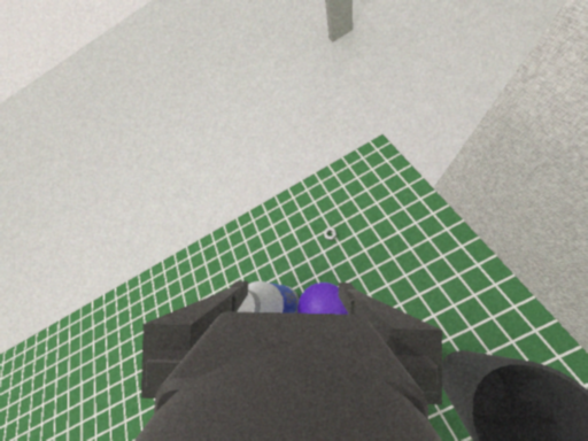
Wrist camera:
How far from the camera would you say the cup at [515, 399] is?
20.5 centimetres
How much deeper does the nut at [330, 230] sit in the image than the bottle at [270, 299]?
10.4 centimetres
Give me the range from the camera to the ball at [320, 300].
23.5 centimetres
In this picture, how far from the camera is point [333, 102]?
147.7 centimetres
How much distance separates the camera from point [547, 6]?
129.4 centimetres
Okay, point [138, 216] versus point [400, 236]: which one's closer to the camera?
point [400, 236]
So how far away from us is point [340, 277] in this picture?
29.9 centimetres
